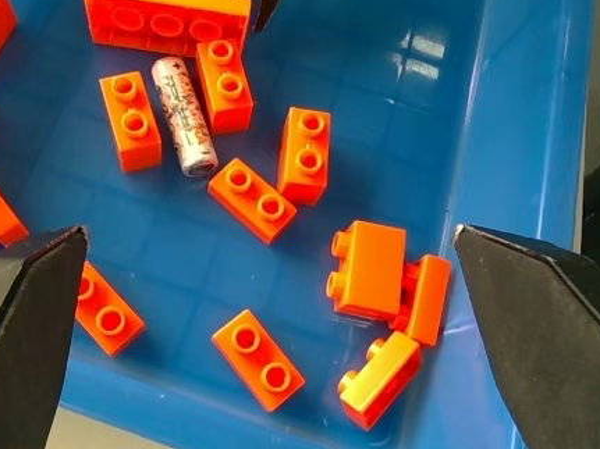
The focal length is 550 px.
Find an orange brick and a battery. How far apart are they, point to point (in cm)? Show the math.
Orange brick: pixel (245, 344), depth ≈ 17.1 cm
Battery: pixel (187, 124), depth ≈ 19.2 cm
Offset in the image plane ≈ 7.4 cm
Depth offset = 19.2 - 17.1 = 2.1 cm
Distance = √(offset in the image plane² + depth offset²) = √(7.4² + 2.1²) = 7.7 cm
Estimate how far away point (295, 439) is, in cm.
12.0
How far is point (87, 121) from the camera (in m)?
0.203
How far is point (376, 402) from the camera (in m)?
0.163
